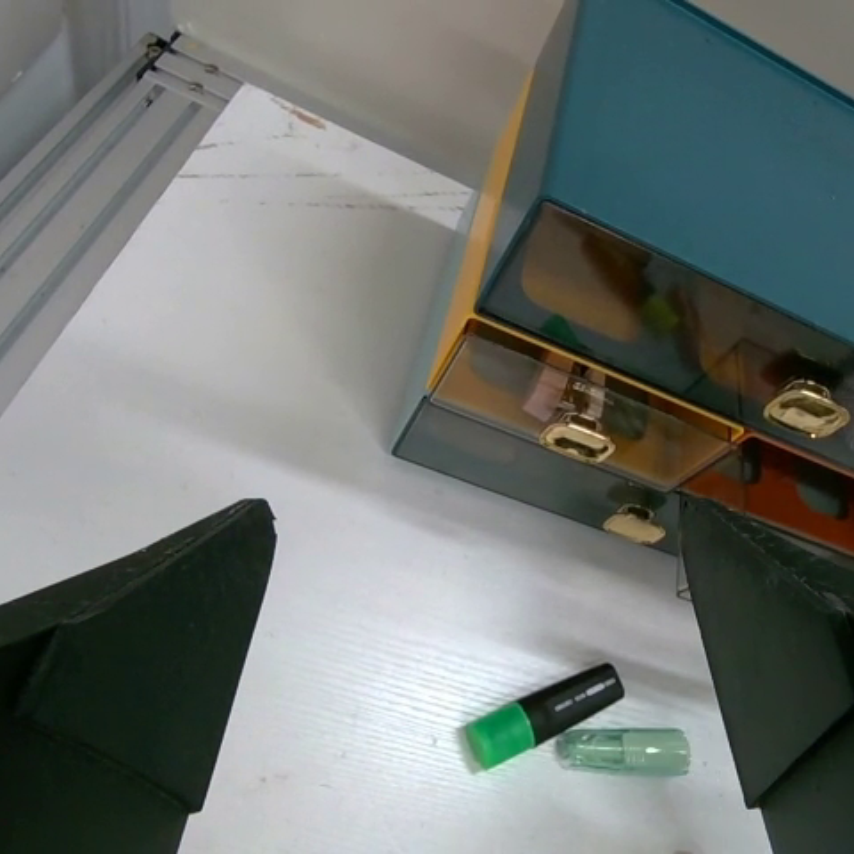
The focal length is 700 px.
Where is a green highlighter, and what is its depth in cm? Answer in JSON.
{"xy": [527, 721], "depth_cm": 39.3}
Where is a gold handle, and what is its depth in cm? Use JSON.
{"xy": [805, 408], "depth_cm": 33.5}
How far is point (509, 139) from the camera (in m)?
0.452
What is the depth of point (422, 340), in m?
0.509
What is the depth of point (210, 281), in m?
0.465
